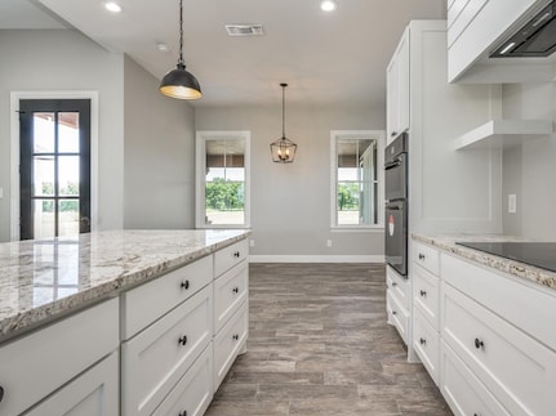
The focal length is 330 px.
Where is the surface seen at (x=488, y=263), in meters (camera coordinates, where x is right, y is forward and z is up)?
(0.76, 1.09, -0.20)

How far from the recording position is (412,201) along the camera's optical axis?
6.97 feet

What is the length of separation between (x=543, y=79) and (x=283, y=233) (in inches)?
185

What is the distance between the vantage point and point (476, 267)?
47.1 inches

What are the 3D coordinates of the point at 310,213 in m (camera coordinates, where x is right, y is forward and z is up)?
(0.63, 5.86, -0.09)

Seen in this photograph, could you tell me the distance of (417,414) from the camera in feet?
5.21

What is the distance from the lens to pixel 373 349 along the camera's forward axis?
7.56ft

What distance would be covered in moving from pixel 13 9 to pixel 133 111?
134 centimetres

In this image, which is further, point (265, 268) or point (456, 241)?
point (265, 268)

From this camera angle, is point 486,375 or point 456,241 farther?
point 456,241

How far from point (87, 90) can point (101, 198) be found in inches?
48.9

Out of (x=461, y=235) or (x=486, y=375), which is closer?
(x=486, y=375)

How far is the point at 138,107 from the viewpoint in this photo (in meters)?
4.33

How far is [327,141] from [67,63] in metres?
3.72

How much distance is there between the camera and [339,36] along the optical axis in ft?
10.8

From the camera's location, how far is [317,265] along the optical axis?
218 inches

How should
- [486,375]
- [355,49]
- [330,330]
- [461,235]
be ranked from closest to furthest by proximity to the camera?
[486,375] → [461,235] → [330,330] → [355,49]

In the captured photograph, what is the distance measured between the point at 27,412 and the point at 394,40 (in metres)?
3.79

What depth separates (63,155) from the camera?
4067mm

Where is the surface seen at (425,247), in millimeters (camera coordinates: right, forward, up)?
(882, 1838, -238)

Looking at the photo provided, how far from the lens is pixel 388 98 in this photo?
8.99 ft

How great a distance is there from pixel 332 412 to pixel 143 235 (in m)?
1.47

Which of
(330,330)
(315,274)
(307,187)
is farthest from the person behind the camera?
(307,187)
